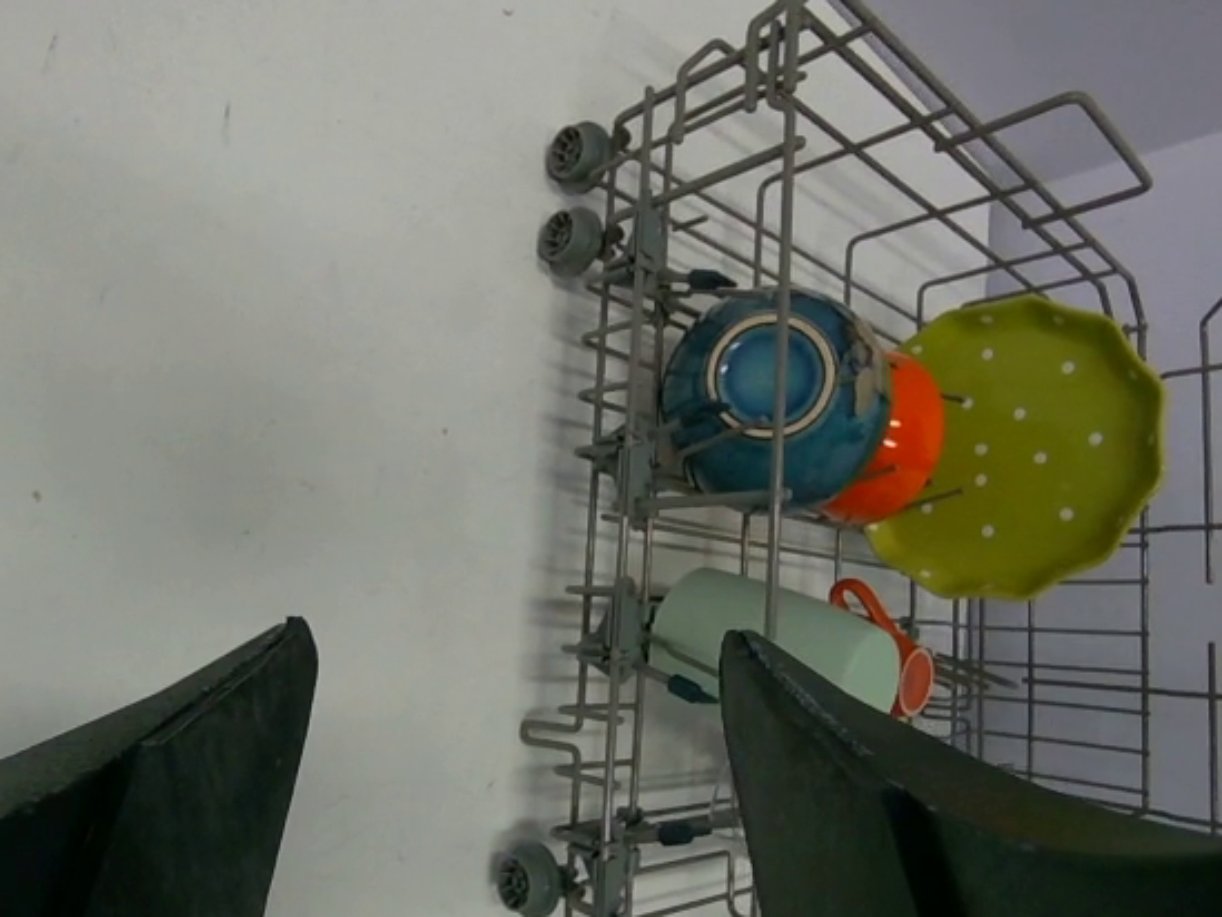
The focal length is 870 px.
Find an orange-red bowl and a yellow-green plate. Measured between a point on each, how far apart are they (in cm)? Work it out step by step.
Orange-red bowl: at (895, 472), depth ≈ 49.9 cm
Yellow-green plate: at (1053, 450), depth ≈ 53.4 cm
Difference across the image ≈ 11.4 cm
Depth difference = 53.4 − 49.9 = 3.5 cm
Straight-line distance = √(difference across the image² + depth difference²) = √(11.4² + 3.5²) = 11.9 cm
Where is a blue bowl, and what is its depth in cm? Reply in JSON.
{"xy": [717, 388], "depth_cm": 42.5}
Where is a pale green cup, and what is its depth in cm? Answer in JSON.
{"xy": [713, 602], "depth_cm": 43.9}
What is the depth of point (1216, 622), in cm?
71.5
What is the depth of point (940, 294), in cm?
74.8
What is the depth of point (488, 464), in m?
0.44
